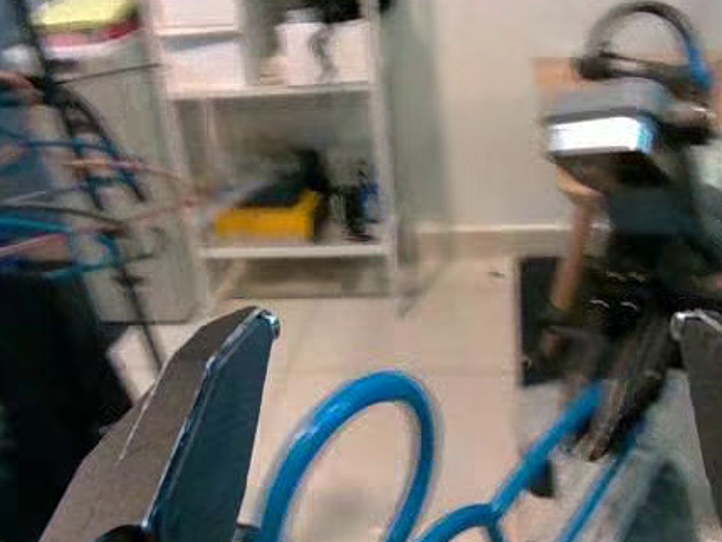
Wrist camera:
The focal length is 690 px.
**Question:** Going by depth from the camera, is the spot at pixel (200, 487) the nearer one relative to the spot at pixel (601, 185)? (yes/no)
**Answer:** Yes.

**Question:** Can you tell if the spot at pixel (659, 338) is closer to the camera than the spot at pixel (173, 368)? (yes/no)
**Answer:** No.

**Question:** Pick the nearer of the spot at pixel (185, 405) and the spot at pixel (615, 259).
**Answer:** spot at pixel (185, 405)

